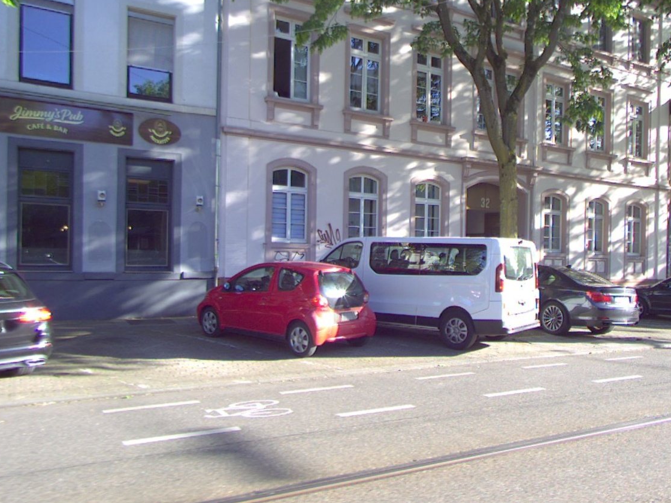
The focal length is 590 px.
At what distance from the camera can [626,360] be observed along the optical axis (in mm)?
8917

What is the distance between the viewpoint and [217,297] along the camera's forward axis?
1083 cm

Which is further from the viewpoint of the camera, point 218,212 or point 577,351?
point 218,212

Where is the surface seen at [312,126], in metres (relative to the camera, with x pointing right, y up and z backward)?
(-0.60, 3.15, -15.60)

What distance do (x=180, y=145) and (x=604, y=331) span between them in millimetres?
10413

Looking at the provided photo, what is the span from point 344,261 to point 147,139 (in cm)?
544

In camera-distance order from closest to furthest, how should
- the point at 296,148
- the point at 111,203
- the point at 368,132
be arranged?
the point at 111,203 < the point at 296,148 < the point at 368,132

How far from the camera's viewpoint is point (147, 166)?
1383cm

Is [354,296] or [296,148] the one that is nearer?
[354,296]

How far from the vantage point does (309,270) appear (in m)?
9.62

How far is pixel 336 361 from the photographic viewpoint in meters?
8.61

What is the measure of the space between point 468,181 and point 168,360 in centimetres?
1304

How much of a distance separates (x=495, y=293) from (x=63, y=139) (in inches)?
373

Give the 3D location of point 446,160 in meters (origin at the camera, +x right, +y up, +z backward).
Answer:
(3.36, 2.62, -17.73)

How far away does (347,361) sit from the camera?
8.55 m

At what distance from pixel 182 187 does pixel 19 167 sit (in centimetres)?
335

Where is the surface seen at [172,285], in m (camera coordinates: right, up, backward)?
(-3.81, -0.78, -13.94)

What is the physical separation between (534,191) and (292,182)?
8724 mm

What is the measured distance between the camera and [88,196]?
13075mm

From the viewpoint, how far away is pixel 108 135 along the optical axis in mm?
13287

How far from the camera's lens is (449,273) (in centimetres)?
1054

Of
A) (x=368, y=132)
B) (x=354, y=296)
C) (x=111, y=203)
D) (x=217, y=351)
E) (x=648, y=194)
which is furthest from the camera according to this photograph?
(x=648, y=194)

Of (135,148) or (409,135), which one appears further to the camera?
(409,135)
